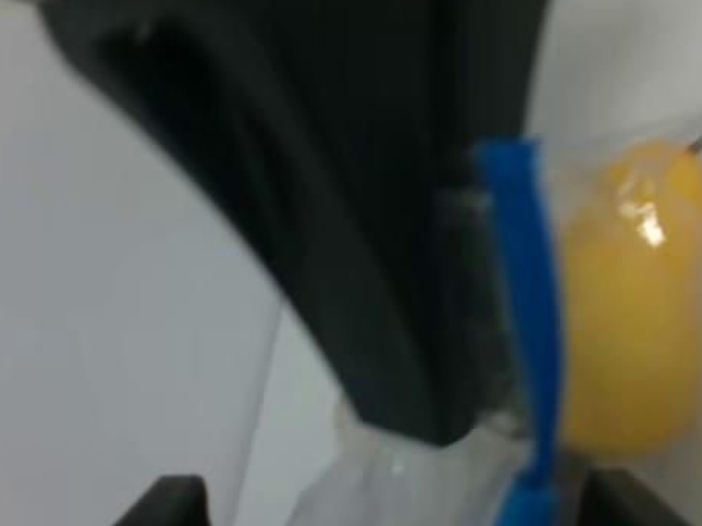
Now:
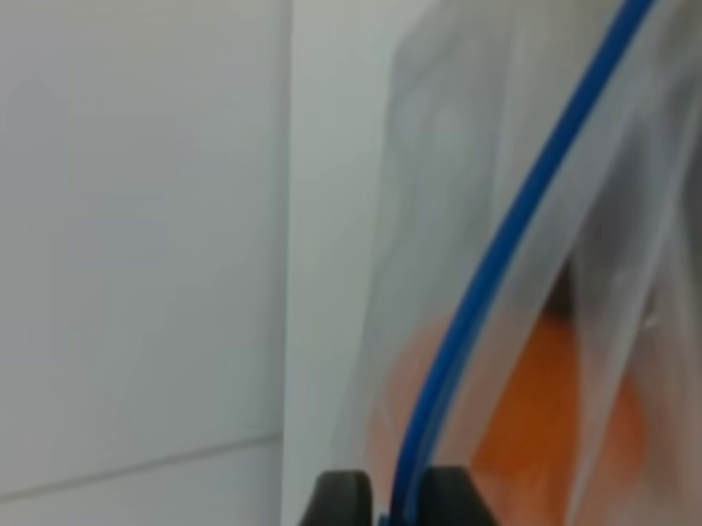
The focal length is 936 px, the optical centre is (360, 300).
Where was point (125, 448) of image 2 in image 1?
out of view
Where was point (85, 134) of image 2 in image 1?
[66, 449]
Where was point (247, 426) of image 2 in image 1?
out of view
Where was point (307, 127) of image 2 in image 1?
[263, 469]
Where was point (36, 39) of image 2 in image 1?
[47, 366]
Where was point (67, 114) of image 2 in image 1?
[55, 431]
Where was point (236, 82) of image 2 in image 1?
[209, 421]
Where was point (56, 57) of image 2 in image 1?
[59, 383]
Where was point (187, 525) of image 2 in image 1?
out of view
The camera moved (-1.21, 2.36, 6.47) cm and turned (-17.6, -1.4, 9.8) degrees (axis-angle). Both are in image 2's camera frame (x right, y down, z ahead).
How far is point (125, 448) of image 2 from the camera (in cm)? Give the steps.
In image 1: out of view, so can't triangulate
Depth by eye: about 48.7 cm
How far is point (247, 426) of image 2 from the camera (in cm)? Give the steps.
In image 1: out of view, so can't triangulate
Depth by eye: about 50.2 cm
